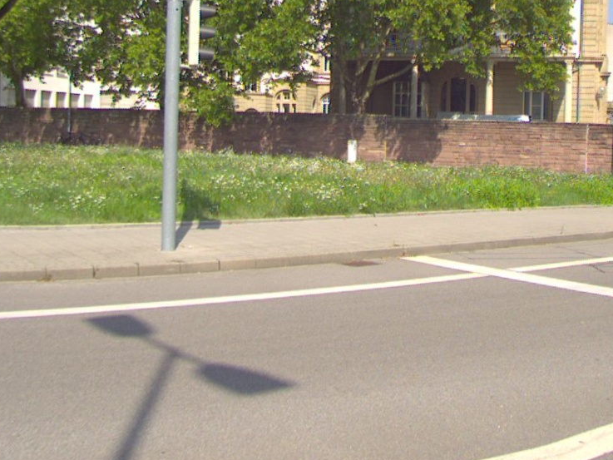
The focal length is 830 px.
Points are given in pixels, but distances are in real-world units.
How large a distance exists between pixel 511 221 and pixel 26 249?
28.8ft

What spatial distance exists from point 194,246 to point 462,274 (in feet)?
11.4

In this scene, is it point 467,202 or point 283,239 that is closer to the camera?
point 283,239

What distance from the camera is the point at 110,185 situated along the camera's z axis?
15333mm

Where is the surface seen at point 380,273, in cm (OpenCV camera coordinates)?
(90, 49, 999)

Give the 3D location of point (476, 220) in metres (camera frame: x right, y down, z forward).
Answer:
(3.14, -0.17, 15.25)

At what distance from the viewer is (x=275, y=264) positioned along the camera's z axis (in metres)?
10.6

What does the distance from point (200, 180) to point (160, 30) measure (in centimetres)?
2548

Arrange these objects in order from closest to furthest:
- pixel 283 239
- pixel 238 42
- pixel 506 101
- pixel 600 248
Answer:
pixel 283 239 < pixel 600 248 < pixel 238 42 < pixel 506 101

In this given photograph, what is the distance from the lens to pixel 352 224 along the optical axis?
14.0m

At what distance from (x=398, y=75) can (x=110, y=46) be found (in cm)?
1700

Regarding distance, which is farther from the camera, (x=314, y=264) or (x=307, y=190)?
(x=307, y=190)

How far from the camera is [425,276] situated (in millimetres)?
9827

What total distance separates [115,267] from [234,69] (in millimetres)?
37935

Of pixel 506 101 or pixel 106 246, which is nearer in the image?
pixel 106 246

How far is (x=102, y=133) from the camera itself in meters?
45.6

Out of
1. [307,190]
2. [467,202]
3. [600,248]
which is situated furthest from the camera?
[467,202]

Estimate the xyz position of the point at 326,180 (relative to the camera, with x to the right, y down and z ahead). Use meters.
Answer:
(0.45, -1.07, 18.12)

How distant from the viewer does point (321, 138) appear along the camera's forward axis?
4027 centimetres

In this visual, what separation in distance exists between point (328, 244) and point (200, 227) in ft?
7.41

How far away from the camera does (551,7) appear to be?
39.3m

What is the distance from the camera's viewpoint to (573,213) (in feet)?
56.7

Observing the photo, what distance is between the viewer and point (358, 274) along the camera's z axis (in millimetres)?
9824
